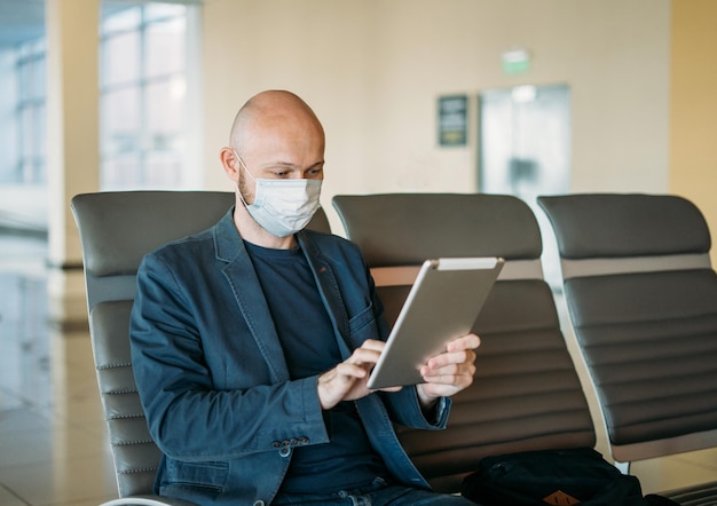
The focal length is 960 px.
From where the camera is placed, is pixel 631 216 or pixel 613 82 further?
pixel 613 82

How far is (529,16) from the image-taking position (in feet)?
33.0

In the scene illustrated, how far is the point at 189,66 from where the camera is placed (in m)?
11.7

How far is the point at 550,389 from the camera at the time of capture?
2.57 m

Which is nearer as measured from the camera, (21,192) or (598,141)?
(598,141)

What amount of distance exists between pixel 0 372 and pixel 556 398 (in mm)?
4431

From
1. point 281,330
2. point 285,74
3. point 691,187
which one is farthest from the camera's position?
point 285,74

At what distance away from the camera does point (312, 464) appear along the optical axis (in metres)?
1.89

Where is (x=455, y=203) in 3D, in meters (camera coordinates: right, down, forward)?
(0.27, -0.14, 2.64)

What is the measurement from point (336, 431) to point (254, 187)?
1.74ft

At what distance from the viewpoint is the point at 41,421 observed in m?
4.66

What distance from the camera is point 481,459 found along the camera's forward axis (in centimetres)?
228

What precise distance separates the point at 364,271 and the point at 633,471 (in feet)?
7.27

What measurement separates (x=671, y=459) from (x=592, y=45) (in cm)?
614

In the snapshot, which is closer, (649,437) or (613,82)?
(649,437)

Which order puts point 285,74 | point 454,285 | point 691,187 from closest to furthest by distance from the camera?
1. point 454,285
2. point 691,187
3. point 285,74

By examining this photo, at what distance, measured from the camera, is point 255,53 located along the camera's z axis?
1181 cm

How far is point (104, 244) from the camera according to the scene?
2.14 meters

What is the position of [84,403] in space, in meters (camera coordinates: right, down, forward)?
(-1.46, 0.80, 5.08)

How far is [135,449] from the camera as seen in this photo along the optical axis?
203 cm

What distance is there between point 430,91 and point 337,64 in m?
1.53

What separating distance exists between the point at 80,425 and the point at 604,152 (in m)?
6.27

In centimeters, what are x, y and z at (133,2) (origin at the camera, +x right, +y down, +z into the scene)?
(-263, -292, 1117)
